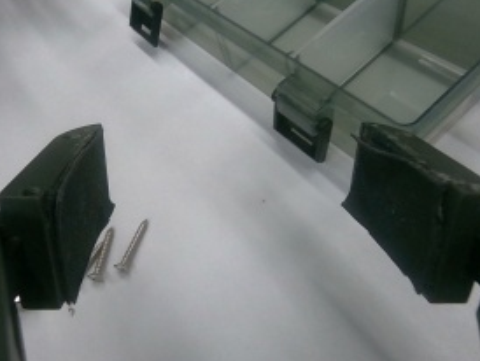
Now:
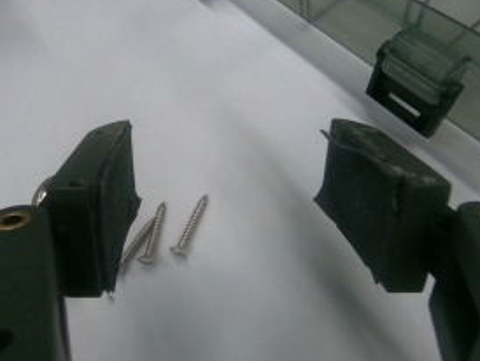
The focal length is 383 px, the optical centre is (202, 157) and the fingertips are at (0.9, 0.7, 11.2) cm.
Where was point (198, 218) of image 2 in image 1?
[139, 239]
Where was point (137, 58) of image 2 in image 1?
[95, 105]
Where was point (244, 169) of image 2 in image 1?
[178, 195]
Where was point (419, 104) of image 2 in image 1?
[308, 136]
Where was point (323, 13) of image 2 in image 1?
[244, 63]
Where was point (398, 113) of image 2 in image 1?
[297, 143]
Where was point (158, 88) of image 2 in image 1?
[111, 130]
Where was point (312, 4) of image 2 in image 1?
[232, 57]
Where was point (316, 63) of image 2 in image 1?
[239, 105]
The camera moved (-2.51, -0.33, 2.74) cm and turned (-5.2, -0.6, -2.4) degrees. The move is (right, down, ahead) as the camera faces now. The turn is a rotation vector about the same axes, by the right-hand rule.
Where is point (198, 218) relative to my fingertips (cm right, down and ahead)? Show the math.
Same point in image 1: (139, 239)
Lens distortion: small
Without the rotation = (139, 239) rotated by (5.2, 0.6, 2.4) degrees = (141, 201)
Shift in x = 141 - 198 = -57 px
Pixels from centre = 141 - 202 = -61 px
Depth = (focal length * move right - pixels from centre * move ahead) / shift = (383 * (-2.51) - (-61) * 2.74) / (-57) = (-961.33 - (-167.14)) / (-57) = -794.19 / (-57) = 13.9 cm
Right of the camera = (x - centre x) * depth / focal length = (198 - 202) * 13.9 / 383 = -0.1 cm
Down from the camera = (y - centre y) * depth / focal length = (218 - 157) * 13.9 / 383 = 2.2 cm
From the fingertips = (right, down, depth) - fingertips = (-0.1, 2.2, 13.9) - (0.9, 0.7, 11.2) = (-1.0, 1.5, 2.7) cm
Between the fingers? no
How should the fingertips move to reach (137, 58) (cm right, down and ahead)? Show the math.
Same point in image 1: (95, 105)
Lens distortion: small
Without the rotation = (95, 105) rotated by (5.2, 0.6, 2.4) degrees = (101, 65)
Shift in x = 101 - 137 = -36 px
Pixels from centre = 101 - 202 = -101 px
Depth = (focal length * move right - pixels from centre * move ahead) / shift = (383 * (-2.51) - (-101) * 2.74) / (-36) = (-961.33 - (-276.74)) / (-36) = -684.59 / (-36) = 19.0 cm
Right of the camera = (x - centre x) * depth / focal length = (137 - 202) * 19.0 / 383 = -3.2 cm
Down from the camera = (y - centre y) * depth / focal length = (58 - 157) * 19.0 / 383 = -4.9 cm
From the fingertips = (right, down, depth) - fingertips = (-3.2, -4.9, 19.0) - (0.9, 0.7, 11.2) = (-4.1, -5.6, 7.8) cm
Between the fingers? no
